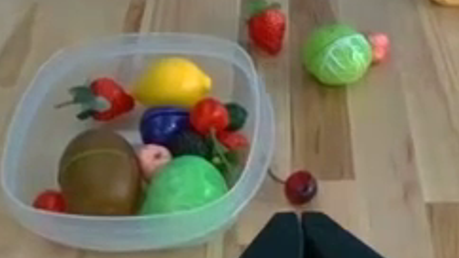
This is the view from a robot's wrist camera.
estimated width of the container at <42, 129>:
0.185 metres
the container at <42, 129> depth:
0.463 metres
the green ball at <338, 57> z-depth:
0.452 metres
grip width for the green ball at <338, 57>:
0.049 metres
